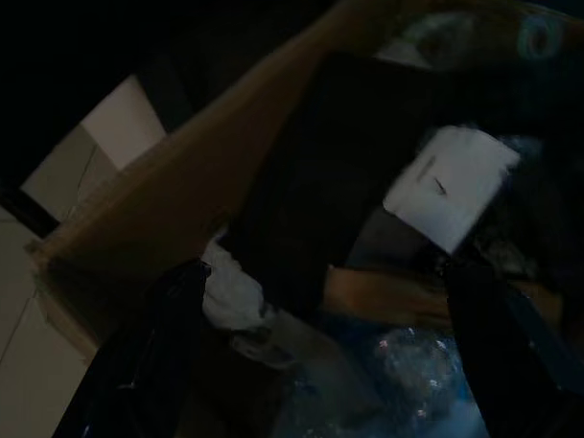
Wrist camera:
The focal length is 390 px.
1. What is the Euclidean distance between the spot at pixel [429, 51] and the spot at pixel [521, 297], in inches?
13.9 in or so.
2. How much depth separates the spot at pixel [521, 297] from the spot at pixel [474, 245], in inches?
7.9 in, approximately.
3. Which has the larger distance to the camera, the spot at pixel [375, 172] or the spot at pixel [429, 51]?
The more distant is the spot at pixel [429, 51].
